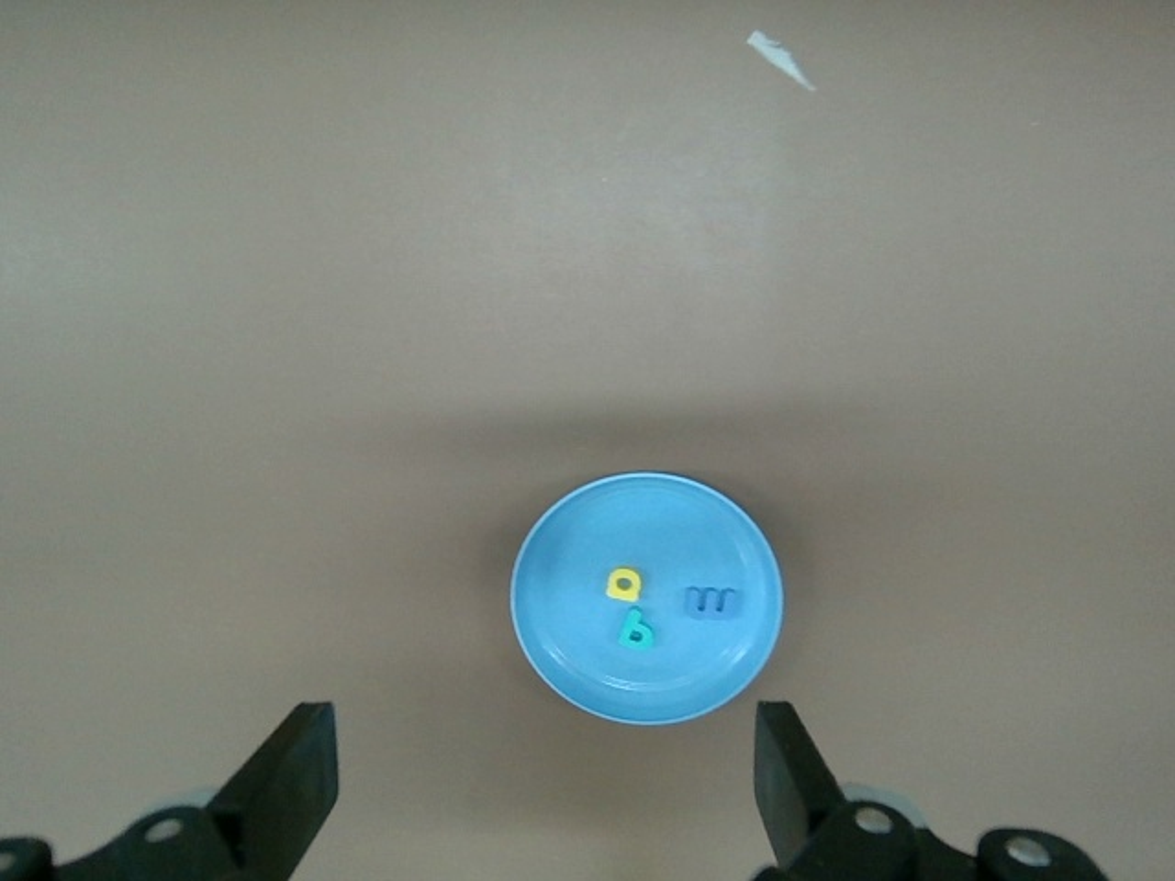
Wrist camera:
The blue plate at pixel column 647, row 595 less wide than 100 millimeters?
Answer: No.
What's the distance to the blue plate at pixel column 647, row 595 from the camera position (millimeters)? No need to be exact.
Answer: About 537 millimeters.
